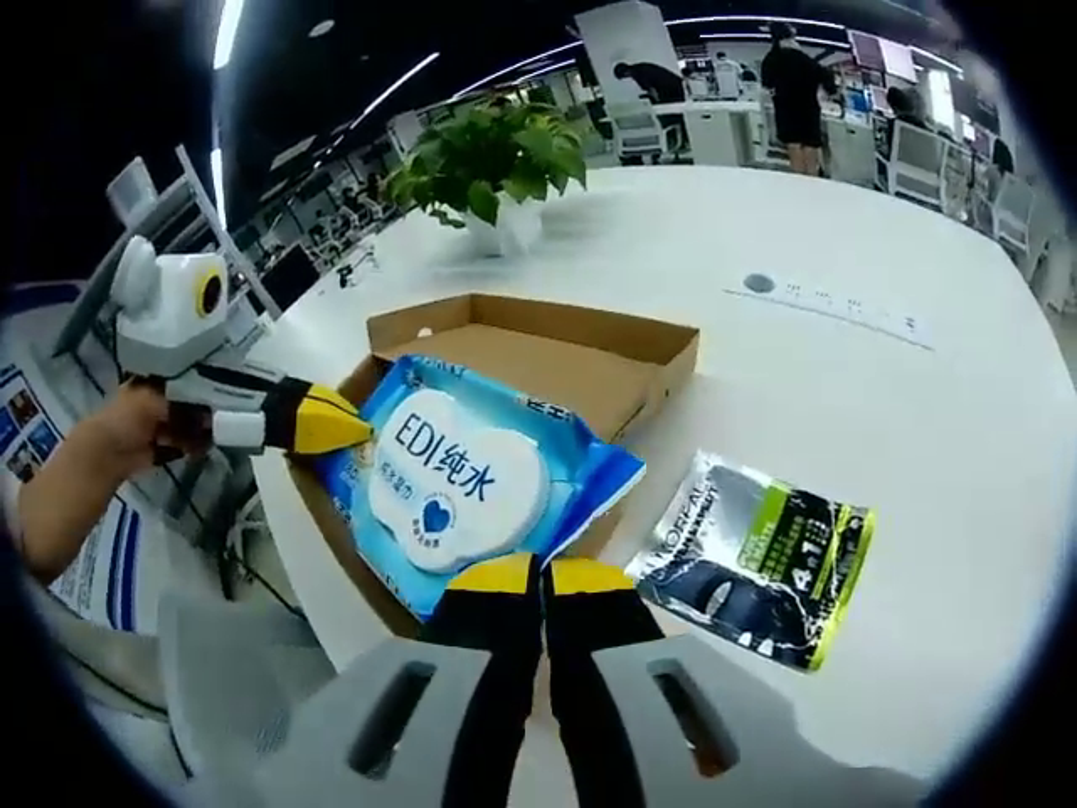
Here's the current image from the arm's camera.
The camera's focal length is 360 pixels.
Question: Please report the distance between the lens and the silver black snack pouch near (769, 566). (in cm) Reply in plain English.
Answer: I'd say 17.7 cm.

